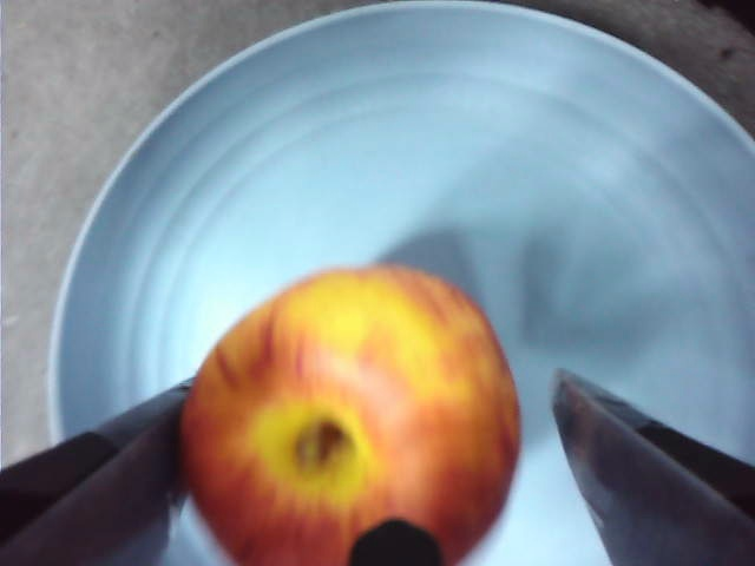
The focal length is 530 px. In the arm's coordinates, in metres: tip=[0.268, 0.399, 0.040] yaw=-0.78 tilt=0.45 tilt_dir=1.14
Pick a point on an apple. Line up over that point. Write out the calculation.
Apple: pixel (350, 430)
Going straight down, the gripper lands at: (386, 383)
Error right in the picture ≈ 0.001 m
Error up in the picture ≈ -0.001 m
Picture right, in the arm's axes = (cos(yaw), sin(yaw)) = (cos(-0.78), sin(-0.78)) = (0.711, -0.703)
Picture up, in the arm's axes = (-sin(yaw), cos(yaw)) = (0.703, 0.711)
Move = error right * picture right + error up * picture up = 0.001 * (0.711, -0.703) + (-0.001) * (0.703, 0.711) = (0.000, -0.001) m
Goal = tip + move = (0.268, 0.399) + (0.000, -0.001) = (0.268, 0.398) m
Distance to move = sqrt(0.000^2 + (-0.001)^2) = 0.001 m
Lined up before the move (within 0.02 m)? 0.001 < 0.02, so yes
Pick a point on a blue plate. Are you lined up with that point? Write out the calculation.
Blue plate: pixel (355, 142)
Going straight down, the gripper lands at: (386, 383)
Error right in the picture ≈ -0.012 m
Error up in the picture ≈ 0.067 m
Picture right, in the arm's axes = (cos(yaw), sin(yaw)) = (cos(-0.78), sin(-0.78)) = (0.711, -0.703)
Picture up, in the arm's axes = (-sin(yaw), cos(yaw)) = (0.703, 0.711)
Move = error right * picture right + error up * picture up = -0.012 * (0.711, -0.703) + 0.067 * (0.703, 0.711) = (0.039, 0.056) m
Goal = tip + move = (0.268, 0.399) + (0.039, 0.056) = (0.307, 0.455) m
Distance to move = sqrt(0.039^2 + 0.056^2) = 0.068 m
Lined up (within 0.02 m)? 0.068 >= 0.02, so no
